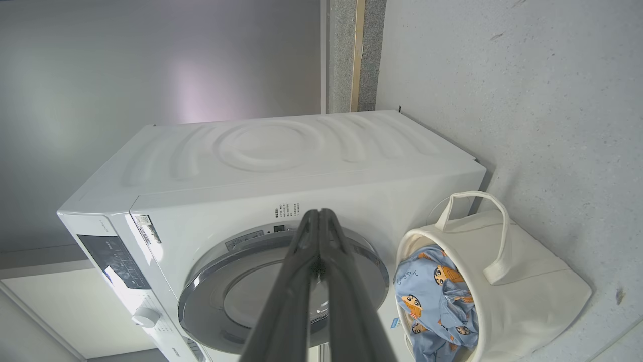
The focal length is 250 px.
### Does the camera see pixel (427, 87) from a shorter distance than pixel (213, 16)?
yes

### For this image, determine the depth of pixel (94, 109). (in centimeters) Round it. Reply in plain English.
I'd say 111 centimeters.

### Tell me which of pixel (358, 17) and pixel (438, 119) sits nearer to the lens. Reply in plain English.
It's pixel (438, 119).

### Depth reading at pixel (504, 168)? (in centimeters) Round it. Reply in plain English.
Somewhere near 51 centimeters.

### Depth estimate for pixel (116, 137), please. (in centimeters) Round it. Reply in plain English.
Around 118 centimeters.

